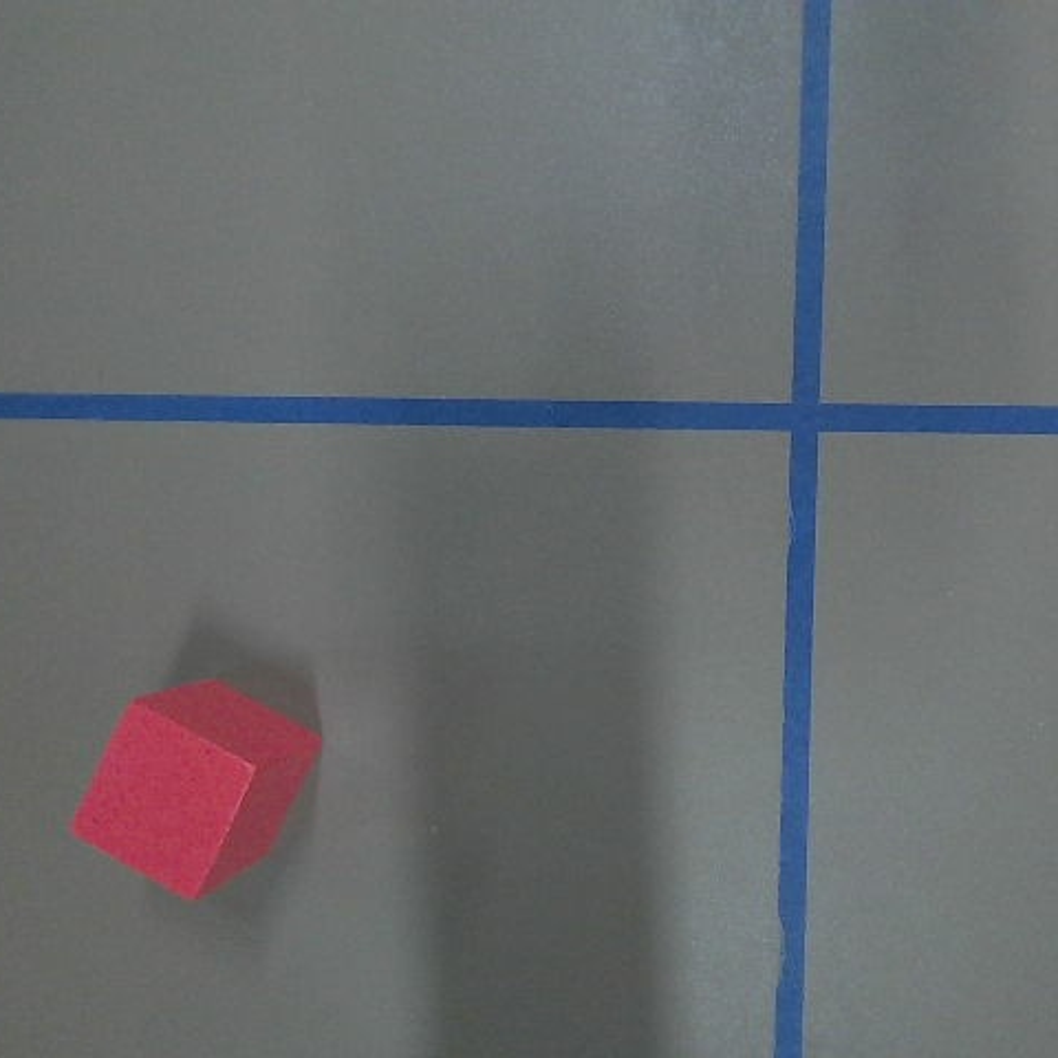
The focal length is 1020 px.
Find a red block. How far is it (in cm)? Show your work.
Position in the image: (201, 772)
Edges: (146, 874), (244, 696)
Size in pixels = √((244 - 146)² + (874 - 696)²) = 203 px
Physical size ≈ 6.8 cm
Depth = focal length · physical size / size in pixels = 1020 · 6.8 / 203 = 34.2 cm
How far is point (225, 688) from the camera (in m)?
0.38
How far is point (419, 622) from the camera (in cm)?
38.0
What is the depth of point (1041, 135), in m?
0.36
